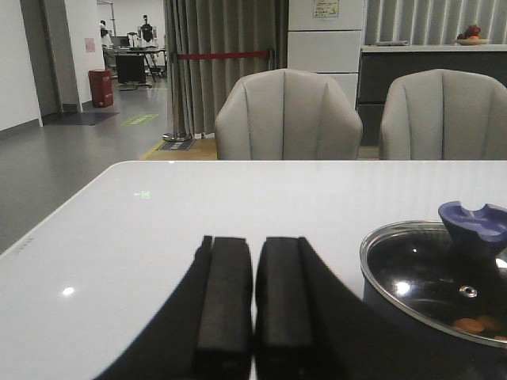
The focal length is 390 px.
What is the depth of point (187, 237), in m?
0.56
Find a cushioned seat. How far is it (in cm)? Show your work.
Pixel: (283, 114)
Edges: (219, 114), (356, 114)
Size in pixels = 356 − 219 = 137 px
Physical size ≈ 44.2 cm
Depth = focal length × physical size ÷ size in pixels = 390 × 44.2 ÷ 137 = 125.8 cm
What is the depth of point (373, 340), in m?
0.07
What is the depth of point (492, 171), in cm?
82.3
